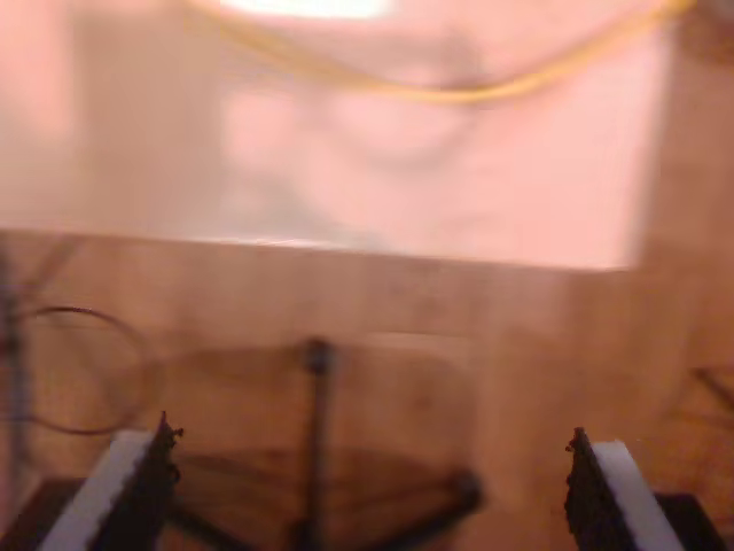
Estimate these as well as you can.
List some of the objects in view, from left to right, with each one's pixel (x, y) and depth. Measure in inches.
yellow cable: [282, 53], 9.6 in
black tripod stand: [307, 533], 13.1 in

